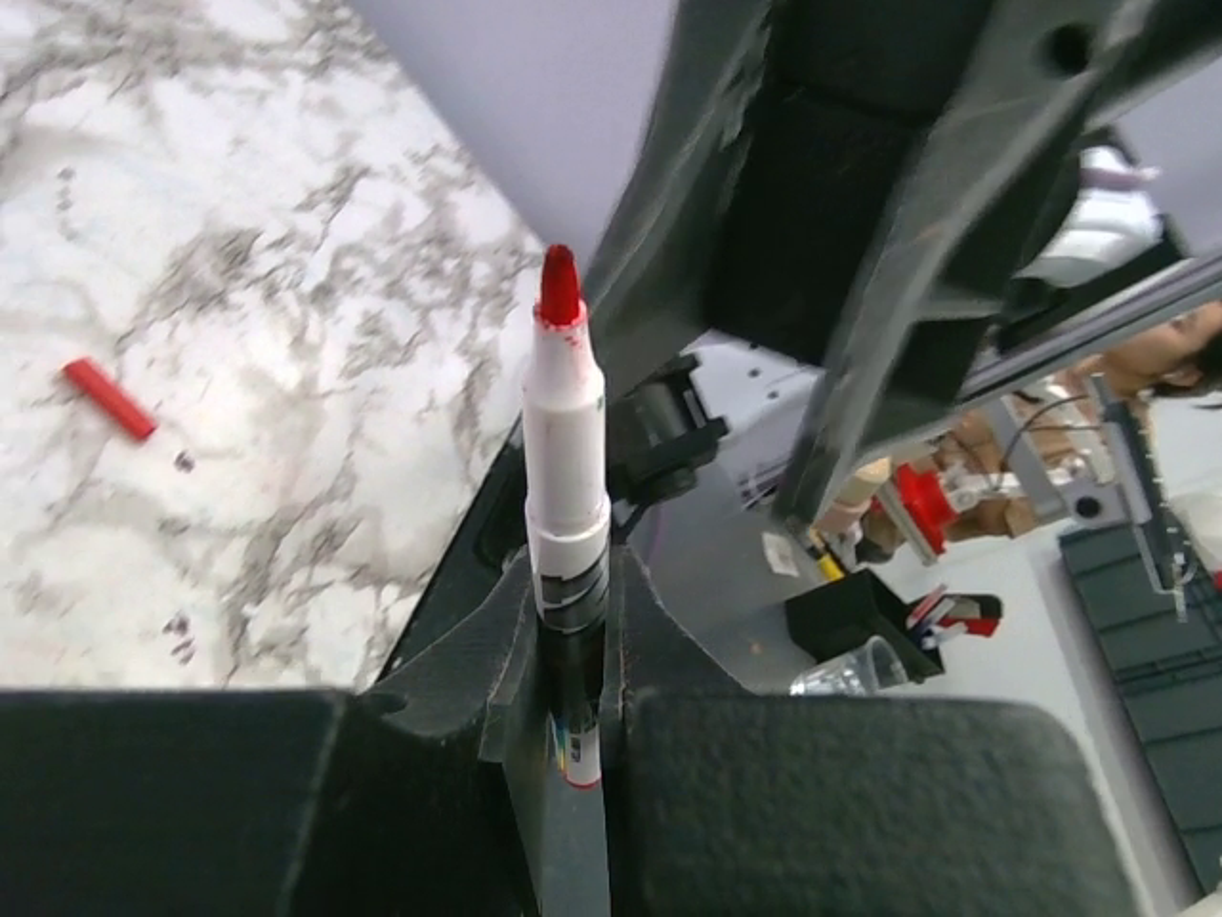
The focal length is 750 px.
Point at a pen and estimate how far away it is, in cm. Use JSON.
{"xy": [562, 386], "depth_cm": 7.8}
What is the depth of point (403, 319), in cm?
52.1
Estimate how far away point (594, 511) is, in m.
0.092
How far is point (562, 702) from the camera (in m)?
0.114
